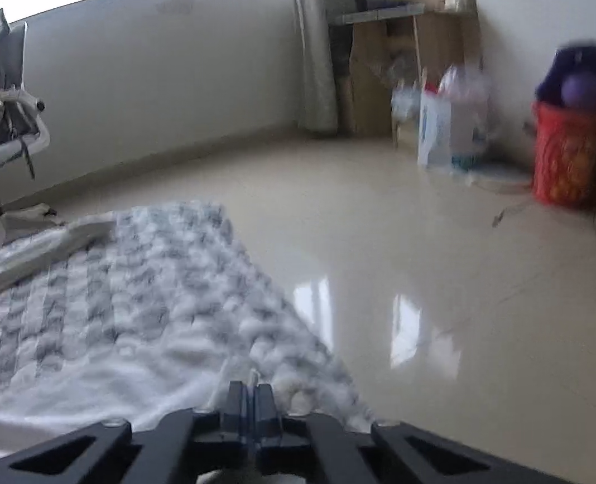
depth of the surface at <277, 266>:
1116 mm
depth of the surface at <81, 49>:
1828 mm
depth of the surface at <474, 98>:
1460 mm
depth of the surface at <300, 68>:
2364 mm
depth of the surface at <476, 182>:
1491 mm
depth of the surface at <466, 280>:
955 mm
